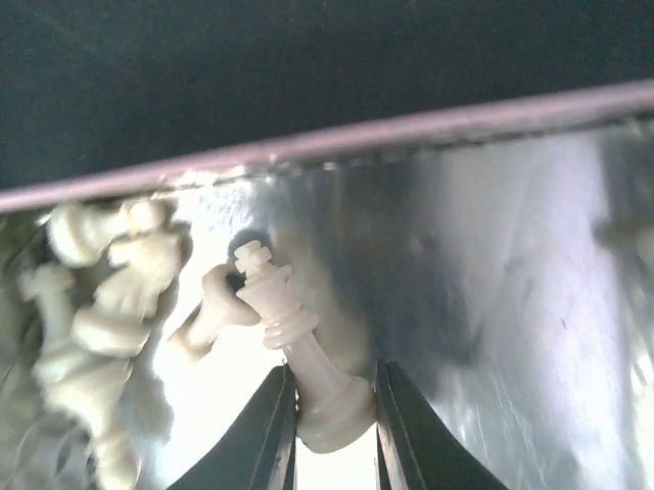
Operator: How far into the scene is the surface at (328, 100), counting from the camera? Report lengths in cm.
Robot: Looks like 9.9 centimeters.
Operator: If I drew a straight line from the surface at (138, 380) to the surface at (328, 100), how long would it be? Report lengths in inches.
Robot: Roughly 3.6 inches.
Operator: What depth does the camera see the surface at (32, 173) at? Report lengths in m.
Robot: Roughly 0.109 meters.
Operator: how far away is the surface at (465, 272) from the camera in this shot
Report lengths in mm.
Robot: Estimated at 99 millimeters.
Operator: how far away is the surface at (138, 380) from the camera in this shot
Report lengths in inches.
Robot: Roughly 4.4 inches from the viewpoint.
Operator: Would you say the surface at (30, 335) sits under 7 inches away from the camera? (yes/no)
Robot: Yes.
